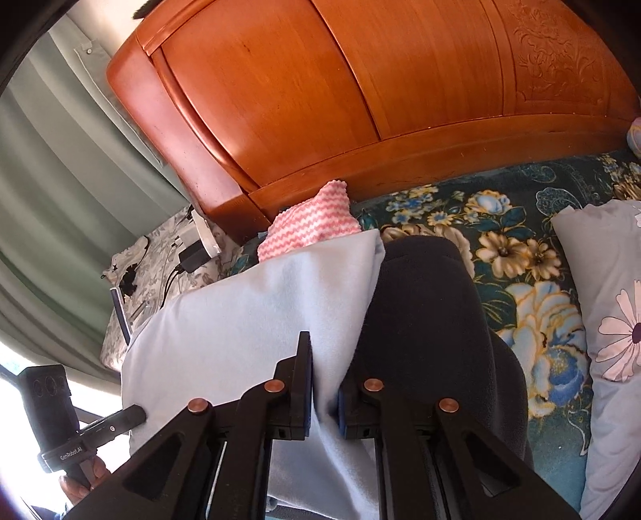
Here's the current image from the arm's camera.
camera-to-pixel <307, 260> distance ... 5.6 in
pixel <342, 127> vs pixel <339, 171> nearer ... pixel <342, 127>
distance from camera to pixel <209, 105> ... 13.4 in
